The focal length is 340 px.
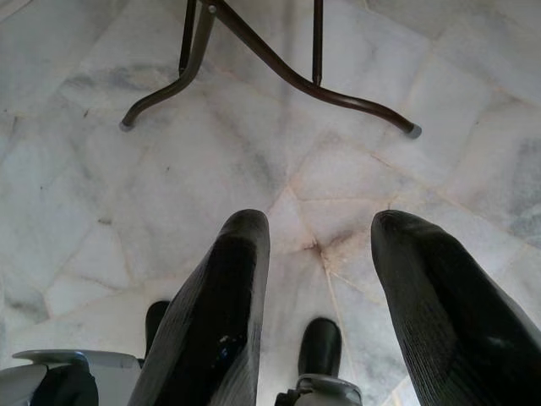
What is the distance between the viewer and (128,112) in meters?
0.749

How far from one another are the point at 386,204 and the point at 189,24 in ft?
1.763

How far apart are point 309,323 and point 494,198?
42.9 centimetres

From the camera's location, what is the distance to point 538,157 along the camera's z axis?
662 millimetres

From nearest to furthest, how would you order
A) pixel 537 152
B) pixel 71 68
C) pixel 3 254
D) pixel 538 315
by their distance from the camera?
pixel 538 315, pixel 537 152, pixel 3 254, pixel 71 68

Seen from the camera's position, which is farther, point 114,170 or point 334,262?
point 114,170

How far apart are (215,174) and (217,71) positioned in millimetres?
260

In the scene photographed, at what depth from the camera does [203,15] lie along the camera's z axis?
1.533 ft

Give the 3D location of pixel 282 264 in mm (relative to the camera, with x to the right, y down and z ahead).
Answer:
(23, 127, 675)

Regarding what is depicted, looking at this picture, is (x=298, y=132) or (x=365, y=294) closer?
(x=365, y=294)

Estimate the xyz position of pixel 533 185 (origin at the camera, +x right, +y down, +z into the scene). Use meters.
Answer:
(0.504, -0.028, 0.651)

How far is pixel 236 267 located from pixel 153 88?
2.841 ft

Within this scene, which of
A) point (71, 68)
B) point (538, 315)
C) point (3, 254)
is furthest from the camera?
point (71, 68)

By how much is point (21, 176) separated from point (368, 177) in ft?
2.700

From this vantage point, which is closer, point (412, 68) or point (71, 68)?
point (412, 68)

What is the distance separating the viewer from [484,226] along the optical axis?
0.645m

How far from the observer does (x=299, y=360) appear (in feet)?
2.047

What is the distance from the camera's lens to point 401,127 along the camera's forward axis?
66.3 cm

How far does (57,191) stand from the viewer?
31.51 inches

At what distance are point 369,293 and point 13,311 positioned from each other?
758 millimetres

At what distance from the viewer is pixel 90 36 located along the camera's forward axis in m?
0.898

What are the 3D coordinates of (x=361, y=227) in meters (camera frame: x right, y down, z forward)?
(0.178, 0.055, 0.670)

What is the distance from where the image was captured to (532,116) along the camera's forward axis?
68.3 cm
